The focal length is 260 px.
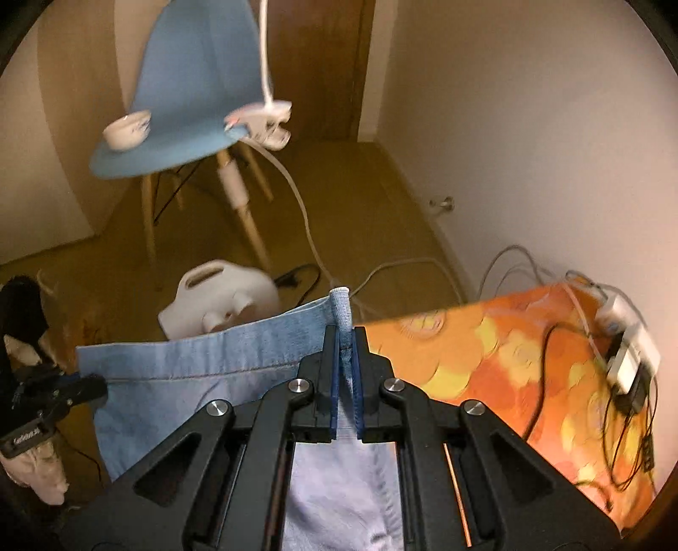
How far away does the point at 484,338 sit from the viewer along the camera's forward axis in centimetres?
23.0

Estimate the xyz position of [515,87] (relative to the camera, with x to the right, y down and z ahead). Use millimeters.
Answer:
(423, -438, 401)

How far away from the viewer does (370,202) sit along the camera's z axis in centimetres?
93.4

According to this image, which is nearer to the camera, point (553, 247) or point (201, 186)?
point (553, 247)

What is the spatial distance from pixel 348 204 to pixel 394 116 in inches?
21.63

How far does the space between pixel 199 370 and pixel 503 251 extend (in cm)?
68.6

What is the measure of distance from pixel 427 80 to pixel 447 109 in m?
0.190

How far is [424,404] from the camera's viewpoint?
0.223ft

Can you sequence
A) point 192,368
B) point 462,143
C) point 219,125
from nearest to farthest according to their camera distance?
point 192,368 < point 219,125 < point 462,143

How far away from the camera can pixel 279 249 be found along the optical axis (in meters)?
0.767

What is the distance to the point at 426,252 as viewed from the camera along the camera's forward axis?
2.676ft

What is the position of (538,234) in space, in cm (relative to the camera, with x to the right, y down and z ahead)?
(44.3, -7.8, 45.1)

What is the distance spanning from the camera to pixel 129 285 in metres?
0.630

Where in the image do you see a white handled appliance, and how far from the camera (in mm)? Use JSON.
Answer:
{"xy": [220, 297], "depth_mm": 389}

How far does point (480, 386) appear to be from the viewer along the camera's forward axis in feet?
0.641

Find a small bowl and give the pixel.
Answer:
(127,127)

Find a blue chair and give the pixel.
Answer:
(191,85)

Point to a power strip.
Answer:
(627, 339)

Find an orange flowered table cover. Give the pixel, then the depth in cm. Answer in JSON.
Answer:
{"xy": [487, 360], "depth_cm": 21.3}

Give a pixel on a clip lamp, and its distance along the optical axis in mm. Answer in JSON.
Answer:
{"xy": [263, 119], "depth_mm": 333}

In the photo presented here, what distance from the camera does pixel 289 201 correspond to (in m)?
0.908

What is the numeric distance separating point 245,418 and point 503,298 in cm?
30.4

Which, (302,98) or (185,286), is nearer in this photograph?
(185,286)
